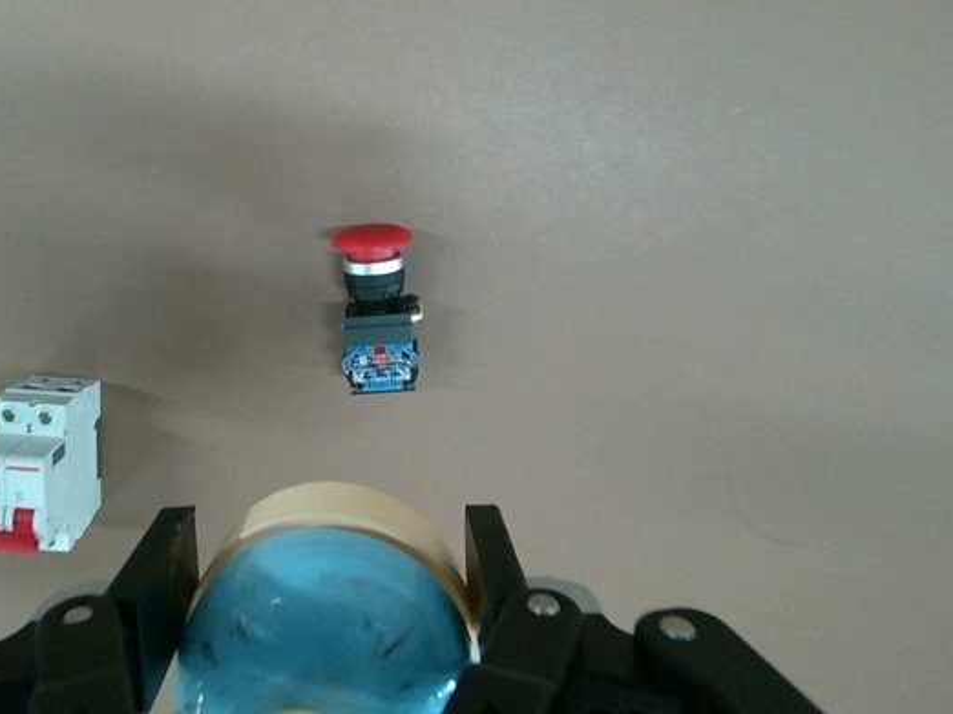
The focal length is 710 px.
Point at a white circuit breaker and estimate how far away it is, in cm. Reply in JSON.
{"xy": [31, 475], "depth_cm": 31.3}
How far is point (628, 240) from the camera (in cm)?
35.2
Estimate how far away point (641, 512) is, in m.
0.380
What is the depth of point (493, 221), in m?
0.351
